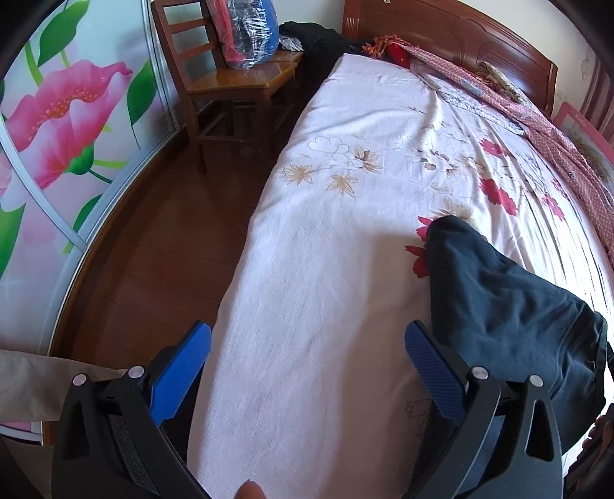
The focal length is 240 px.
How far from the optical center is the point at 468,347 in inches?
5.29

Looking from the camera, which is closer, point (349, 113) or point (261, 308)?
point (261, 308)

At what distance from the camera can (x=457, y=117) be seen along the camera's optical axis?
492mm

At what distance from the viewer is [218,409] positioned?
0.481 ft

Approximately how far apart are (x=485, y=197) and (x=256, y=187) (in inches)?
35.99

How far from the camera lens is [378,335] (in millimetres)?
183

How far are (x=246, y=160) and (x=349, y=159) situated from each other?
0.964 metres

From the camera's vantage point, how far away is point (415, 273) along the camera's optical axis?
0.704 ft

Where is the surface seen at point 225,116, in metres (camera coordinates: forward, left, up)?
(1.029, 0.426, 0.743)

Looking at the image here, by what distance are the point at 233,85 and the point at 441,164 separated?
0.696 meters

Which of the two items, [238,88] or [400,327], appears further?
[238,88]

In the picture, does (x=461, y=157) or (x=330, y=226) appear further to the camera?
(x=461, y=157)

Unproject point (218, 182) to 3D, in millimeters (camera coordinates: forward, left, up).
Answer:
(1033, 421, 360)

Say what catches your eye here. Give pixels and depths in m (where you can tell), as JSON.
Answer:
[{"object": "wooden chair", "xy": [234, 77], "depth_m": 0.667}, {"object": "white flowered bed sheet", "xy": [326, 268], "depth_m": 0.214}, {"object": "flowered wardrobe door", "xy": [58, 153]}, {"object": "wooden floor", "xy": [153, 260], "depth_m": 0.815}, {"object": "dark navy pants", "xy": [507, 307], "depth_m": 0.155}]

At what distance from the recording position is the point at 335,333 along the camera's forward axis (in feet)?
0.603

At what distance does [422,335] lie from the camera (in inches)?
3.56

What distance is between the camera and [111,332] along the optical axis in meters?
0.648

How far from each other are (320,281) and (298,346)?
6.0 cm
